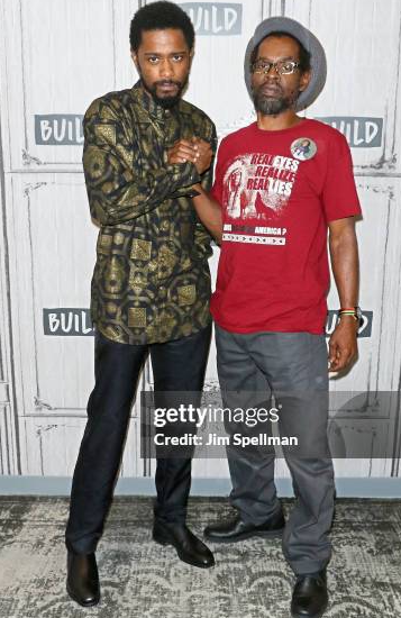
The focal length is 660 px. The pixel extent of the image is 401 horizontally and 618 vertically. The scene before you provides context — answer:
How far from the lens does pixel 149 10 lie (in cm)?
220

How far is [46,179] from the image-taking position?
9.56 ft

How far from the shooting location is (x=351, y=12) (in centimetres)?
276

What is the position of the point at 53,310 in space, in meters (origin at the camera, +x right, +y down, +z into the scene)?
(-0.68, 0.01, 3.06)

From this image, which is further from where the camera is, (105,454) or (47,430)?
(47,430)

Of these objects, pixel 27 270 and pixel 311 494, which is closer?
pixel 311 494

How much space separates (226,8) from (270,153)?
0.87 metres

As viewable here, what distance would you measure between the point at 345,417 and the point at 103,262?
153 centimetres

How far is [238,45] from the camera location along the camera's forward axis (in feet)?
9.18

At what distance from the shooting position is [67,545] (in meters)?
2.43

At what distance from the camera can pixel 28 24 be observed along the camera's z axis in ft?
9.09

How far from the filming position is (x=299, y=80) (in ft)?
7.53

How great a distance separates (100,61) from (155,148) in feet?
2.52

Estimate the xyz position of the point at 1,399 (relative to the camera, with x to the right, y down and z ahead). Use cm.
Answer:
(-95, 43, 316)

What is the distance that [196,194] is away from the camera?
92.6 inches

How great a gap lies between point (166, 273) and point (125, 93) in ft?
2.06

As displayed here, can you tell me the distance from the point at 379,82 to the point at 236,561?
2.09 meters

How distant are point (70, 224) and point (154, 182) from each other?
0.91 meters

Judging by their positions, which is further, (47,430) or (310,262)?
(47,430)

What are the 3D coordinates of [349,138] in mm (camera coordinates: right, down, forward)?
(654, -745, 2885)

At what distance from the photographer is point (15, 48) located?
279 cm
